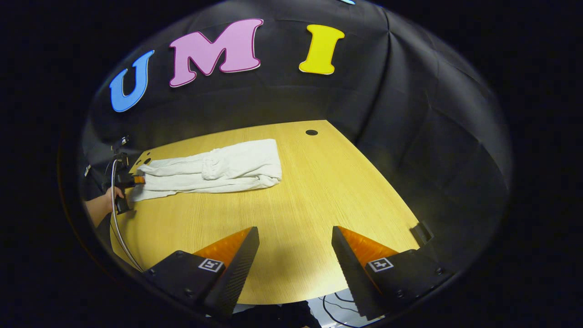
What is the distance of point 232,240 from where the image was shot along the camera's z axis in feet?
0.361

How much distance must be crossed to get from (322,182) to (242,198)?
9.18 inches

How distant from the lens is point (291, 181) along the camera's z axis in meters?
0.423

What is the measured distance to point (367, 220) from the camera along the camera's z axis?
310 mm

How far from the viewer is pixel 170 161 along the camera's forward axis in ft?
1.537

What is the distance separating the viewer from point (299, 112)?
26.56 inches

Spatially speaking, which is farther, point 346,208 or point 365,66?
point 365,66

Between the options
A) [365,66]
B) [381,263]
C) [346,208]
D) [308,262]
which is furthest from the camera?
[365,66]

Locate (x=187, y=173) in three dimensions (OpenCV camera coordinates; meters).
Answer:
(-0.379, 0.023, 0.429)

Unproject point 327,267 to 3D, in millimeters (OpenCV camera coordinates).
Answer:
(71, 231, 228)

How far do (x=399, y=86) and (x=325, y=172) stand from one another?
63.5 centimetres

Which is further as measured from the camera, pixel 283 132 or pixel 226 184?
pixel 283 132

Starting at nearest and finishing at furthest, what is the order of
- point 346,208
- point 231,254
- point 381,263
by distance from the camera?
point 381,263 → point 231,254 → point 346,208

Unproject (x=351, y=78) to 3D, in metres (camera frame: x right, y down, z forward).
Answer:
(0.283, -0.483, 0.531)

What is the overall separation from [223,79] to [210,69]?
7.9 cm

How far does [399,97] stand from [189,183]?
987mm

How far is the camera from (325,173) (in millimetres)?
448

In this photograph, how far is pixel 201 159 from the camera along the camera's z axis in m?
0.471

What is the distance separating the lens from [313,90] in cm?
57.3

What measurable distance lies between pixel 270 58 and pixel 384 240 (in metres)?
0.740

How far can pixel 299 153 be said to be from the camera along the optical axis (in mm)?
528

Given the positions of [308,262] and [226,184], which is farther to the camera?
[226,184]

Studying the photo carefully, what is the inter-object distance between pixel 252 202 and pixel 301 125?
0.509 m
